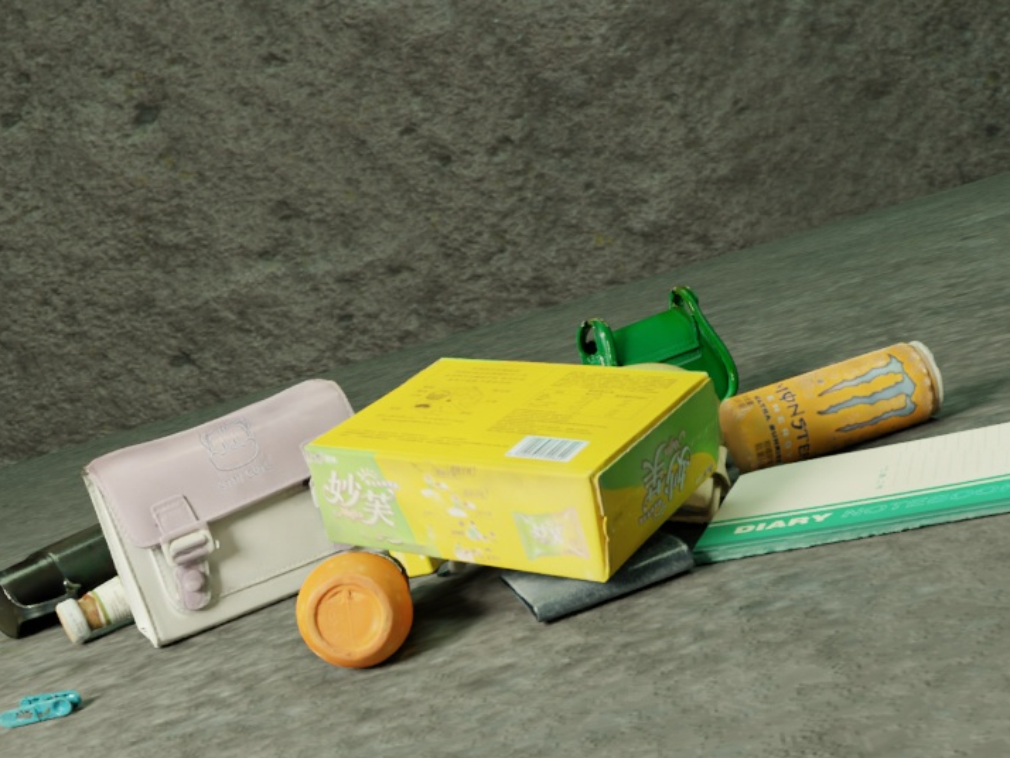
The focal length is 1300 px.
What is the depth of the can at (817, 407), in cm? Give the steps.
Endpoints: (723, 444), (940, 373)
Real size ~ 15.9 cm
Apparent size = sqrt((940 - 723)**2 + (444 - 373)**2) = 228 px
Distance = focal length * real size / apparent size = 1300 * 15.9 / 228 = 90.7 cm
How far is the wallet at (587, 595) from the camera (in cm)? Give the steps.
Endpoints: (519, 598), (692, 555)
Real size ~ 10.8 cm
Apparent size = sqrt((692 - 519)**2 + (598 - 555)**2) = 178 px
Distance = focal length * real size / apparent size = 1300 * 10.8 / 178 = 78.9 cm
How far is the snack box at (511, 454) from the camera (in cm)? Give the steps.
Endpoints: (304, 454), (715, 467)
Real size ~ 25.5 cm
Apparent size = sqrt((715 - 304)**2 + (467 - 454)**2) = 411 px
Distance = focal length * real size / apparent size = 1300 * 25.5 / 411 = 80.7 cm
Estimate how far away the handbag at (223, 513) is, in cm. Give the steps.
Endpoints: (73, 642), (343, 391)
Real size ~ 27.7 cm
Apparent size = sqrt((343 - 73)**2 + (642 - 391)**2) = 369 px
Distance = focal length * real size / apparent size = 1300 * 27.7 / 369 = 97.6 cm
